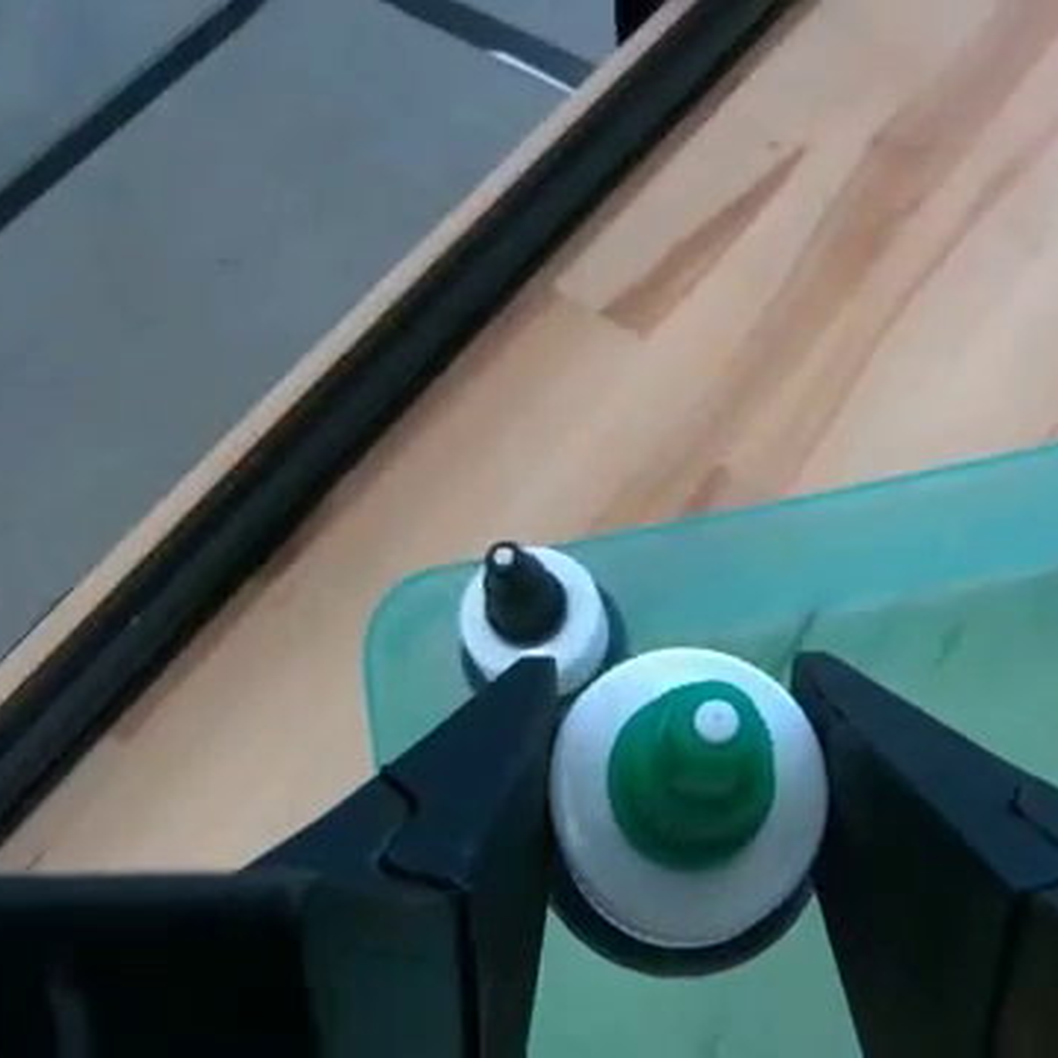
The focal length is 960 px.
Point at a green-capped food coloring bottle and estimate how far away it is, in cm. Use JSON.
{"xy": [686, 777], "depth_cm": 8.2}
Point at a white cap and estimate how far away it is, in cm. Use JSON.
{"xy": [583, 615], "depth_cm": 17.7}
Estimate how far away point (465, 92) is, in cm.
156.7
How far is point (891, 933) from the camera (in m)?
0.077
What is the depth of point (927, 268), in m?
0.320
